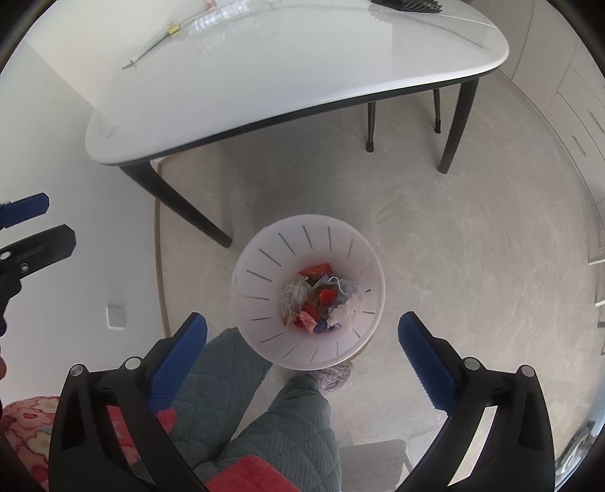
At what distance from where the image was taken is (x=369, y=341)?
78.8 centimetres

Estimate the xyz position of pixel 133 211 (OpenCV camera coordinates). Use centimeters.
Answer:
(-89.4, -20.2, 99.1)

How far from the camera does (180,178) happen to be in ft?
3.972

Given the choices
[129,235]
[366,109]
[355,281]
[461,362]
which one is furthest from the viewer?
[366,109]

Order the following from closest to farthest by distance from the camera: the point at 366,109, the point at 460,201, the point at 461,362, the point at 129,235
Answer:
the point at 461,362 < the point at 460,201 < the point at 129,235 < the point at 366,109

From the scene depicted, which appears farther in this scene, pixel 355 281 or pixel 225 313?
pixel 225 313

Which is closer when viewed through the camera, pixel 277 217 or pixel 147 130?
pixel 147 130

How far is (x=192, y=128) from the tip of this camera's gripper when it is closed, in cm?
21.1

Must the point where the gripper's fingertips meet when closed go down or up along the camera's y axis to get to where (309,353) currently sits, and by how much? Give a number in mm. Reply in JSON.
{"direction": "down", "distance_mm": 149}

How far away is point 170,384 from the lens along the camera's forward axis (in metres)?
0.066

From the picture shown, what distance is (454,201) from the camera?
2.758 ft

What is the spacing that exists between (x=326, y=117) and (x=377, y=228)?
2.181 ft

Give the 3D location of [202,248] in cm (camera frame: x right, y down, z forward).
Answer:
(-47.8, -0.8, 104.5)

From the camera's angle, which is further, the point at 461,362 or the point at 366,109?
the point at 366,109

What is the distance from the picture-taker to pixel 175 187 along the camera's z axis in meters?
1.201

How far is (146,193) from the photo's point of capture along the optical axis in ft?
3.687

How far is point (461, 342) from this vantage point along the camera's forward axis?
69.7 cm

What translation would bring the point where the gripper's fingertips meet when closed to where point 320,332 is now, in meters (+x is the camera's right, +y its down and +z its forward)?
(0.044, 0.160, 0.402)

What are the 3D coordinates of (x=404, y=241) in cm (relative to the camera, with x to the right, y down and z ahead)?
(40.3, -3.3, 85.3)

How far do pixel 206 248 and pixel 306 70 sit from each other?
38.55 inches

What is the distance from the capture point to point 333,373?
2.457 ft

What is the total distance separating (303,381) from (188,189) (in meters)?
1.112

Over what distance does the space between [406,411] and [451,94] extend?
5.556 feet

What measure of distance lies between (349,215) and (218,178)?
0.703 meters

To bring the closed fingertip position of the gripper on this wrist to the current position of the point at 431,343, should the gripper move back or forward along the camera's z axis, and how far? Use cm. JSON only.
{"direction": "back", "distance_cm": 5.0}

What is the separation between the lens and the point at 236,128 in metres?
0.193

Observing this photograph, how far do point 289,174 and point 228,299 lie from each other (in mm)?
625
